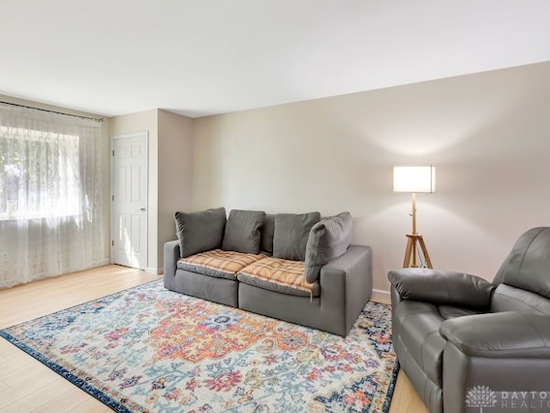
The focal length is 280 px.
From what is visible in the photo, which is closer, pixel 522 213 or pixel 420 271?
pixel 420 271

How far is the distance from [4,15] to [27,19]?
12cm

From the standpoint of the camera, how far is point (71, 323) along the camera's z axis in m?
2.57

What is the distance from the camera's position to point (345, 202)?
3439mm

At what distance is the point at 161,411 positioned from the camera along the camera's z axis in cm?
156

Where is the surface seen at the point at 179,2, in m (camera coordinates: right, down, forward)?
(-0.59, -1.26, 1.75)

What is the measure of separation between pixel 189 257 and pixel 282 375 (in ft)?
6.07

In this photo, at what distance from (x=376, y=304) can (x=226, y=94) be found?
2.94 metres

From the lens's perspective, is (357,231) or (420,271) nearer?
(420,271)

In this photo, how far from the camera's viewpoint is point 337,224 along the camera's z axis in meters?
2.74

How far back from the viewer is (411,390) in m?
1.74

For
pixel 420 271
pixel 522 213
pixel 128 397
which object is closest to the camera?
pixel 128 397

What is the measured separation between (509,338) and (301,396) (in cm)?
112

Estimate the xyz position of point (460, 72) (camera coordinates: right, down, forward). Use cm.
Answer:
(179, -130, 279)

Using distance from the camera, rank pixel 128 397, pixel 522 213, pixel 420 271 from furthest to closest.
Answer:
1. pixel 522 213
2. pixel 420 271
3. pixel 128 397

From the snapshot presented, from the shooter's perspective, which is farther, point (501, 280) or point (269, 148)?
point (269, 148)

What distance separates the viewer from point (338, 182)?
11.4 feet

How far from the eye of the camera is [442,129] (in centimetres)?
296

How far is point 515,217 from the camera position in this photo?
270 centimetres

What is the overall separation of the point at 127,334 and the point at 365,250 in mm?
2400

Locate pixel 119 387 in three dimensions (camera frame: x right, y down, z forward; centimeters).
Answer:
(-97, 112, 175)

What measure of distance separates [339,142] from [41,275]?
4.32m

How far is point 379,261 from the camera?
3285mm
